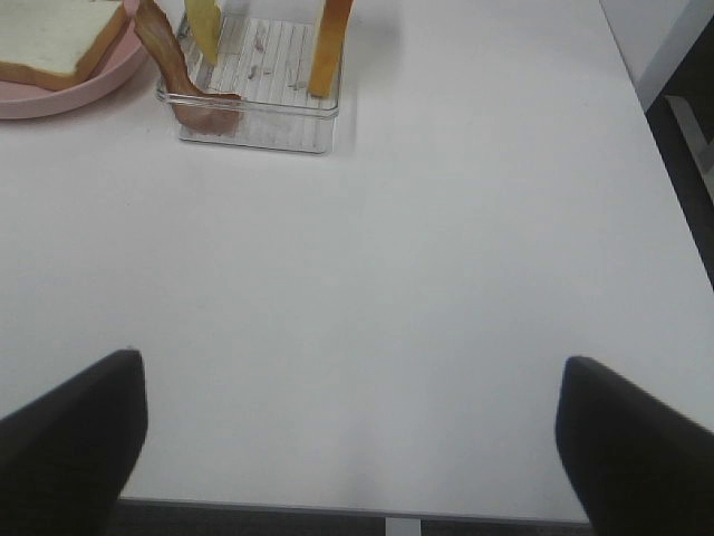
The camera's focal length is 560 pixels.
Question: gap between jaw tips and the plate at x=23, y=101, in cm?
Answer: 40.2 centimetres.

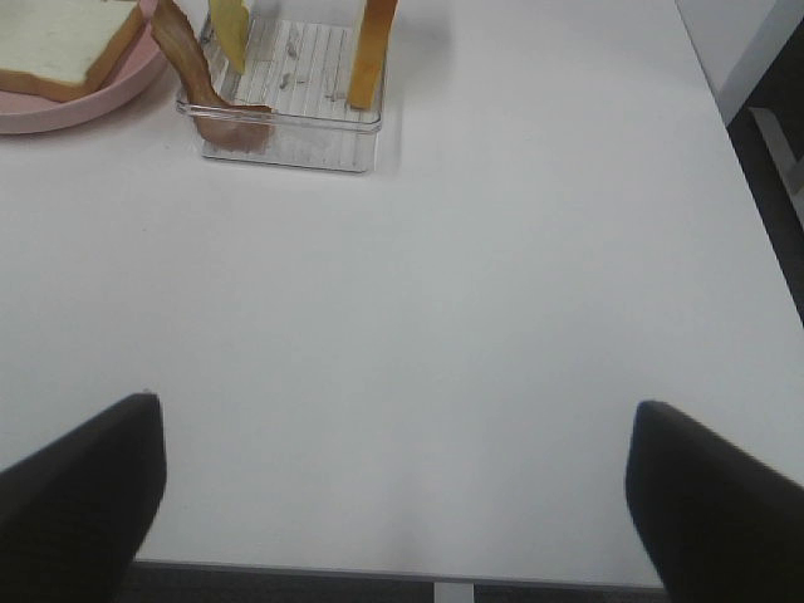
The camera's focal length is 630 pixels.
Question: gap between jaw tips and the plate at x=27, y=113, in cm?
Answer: 40.2 centimetres.

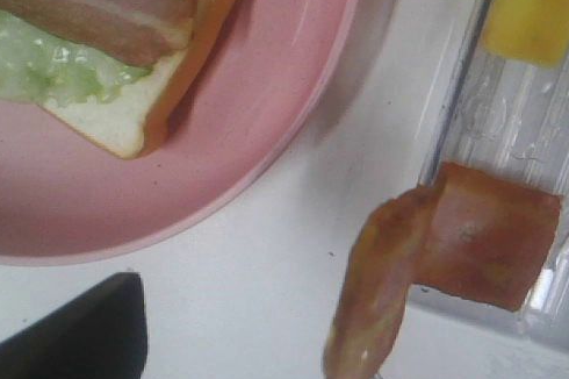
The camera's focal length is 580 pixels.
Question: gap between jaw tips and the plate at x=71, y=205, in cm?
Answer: 12.2 centimetres.

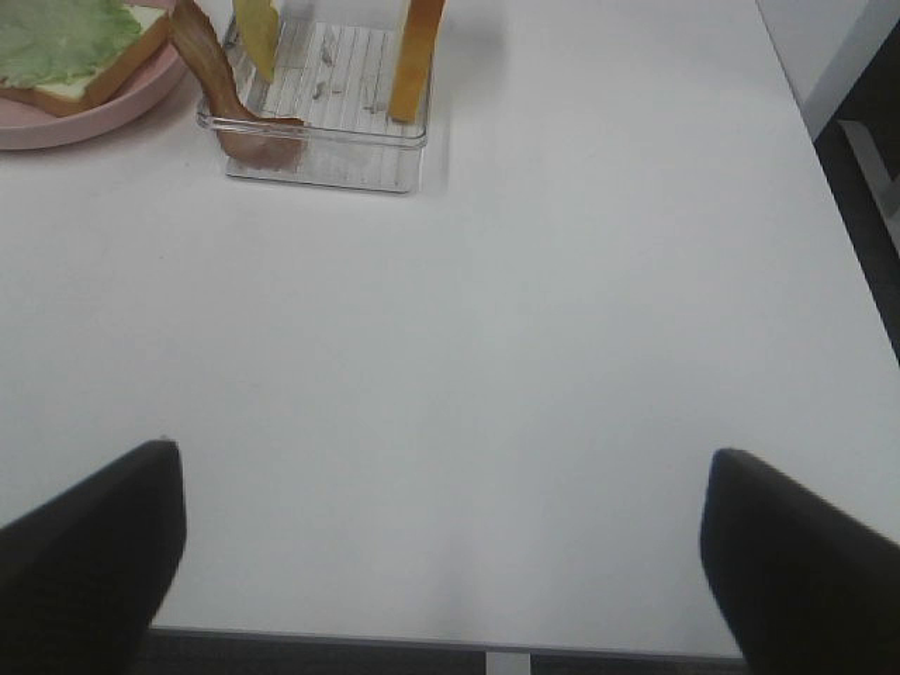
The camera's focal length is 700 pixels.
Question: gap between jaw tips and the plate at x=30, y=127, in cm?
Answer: 40.2 centimetres.

